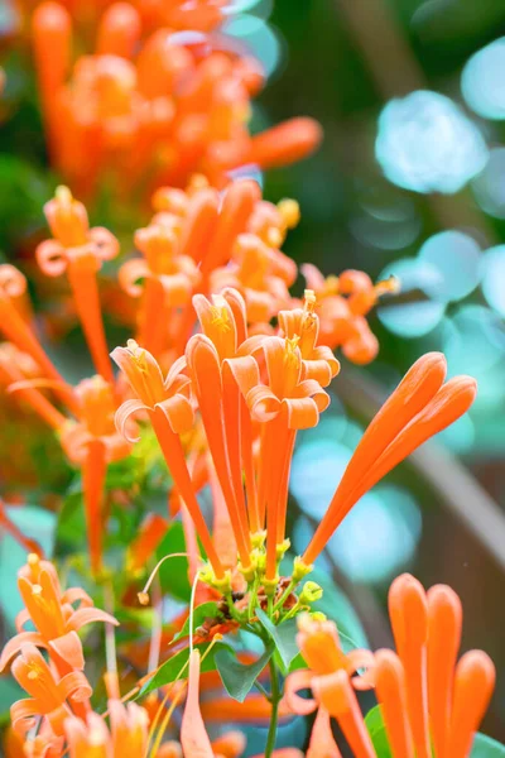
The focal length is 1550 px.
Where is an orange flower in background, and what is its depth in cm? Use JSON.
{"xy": [164, 421], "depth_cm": 34.9}
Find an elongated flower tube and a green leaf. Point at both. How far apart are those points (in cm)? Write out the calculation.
Elongated flower tube: at (221, 399), depth ≈ 34.8 cm
Green leaf: at (179, 666), depth ≈ 35.1 cm
Difference in the image plane ≈ 6.1 cm
Depth difference = 35.1 - 34.8 = 0.3 cm
Distance = sqrt(difference in the image plane^2 + depth difference^2) = sqrt(6.1^2 + 0.3^2) = 6.1 cm
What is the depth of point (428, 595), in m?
0.321
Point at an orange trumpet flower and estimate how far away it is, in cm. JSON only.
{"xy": [279, 431], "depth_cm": 34.7}
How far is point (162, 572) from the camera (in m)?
0.440
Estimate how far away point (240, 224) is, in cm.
43.6
